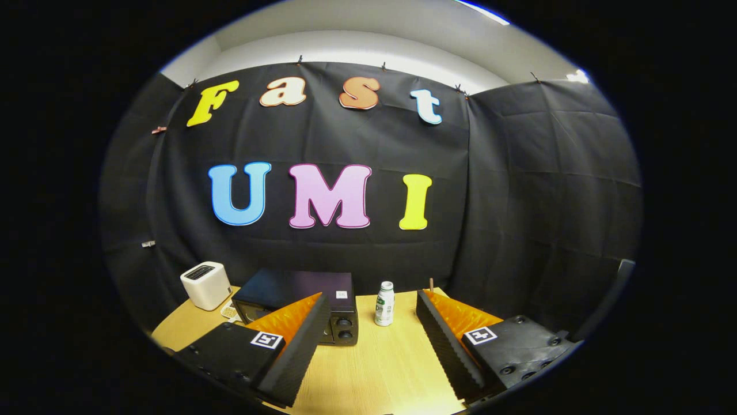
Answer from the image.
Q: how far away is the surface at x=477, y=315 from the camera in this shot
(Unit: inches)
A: 3.4
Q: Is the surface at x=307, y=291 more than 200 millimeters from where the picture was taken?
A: yes
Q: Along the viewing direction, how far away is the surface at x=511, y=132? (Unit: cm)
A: 80.1
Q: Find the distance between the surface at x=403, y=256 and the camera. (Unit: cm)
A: 99.6
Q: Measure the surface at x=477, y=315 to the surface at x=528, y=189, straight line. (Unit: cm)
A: 104.1
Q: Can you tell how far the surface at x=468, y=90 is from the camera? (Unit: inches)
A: 42.8
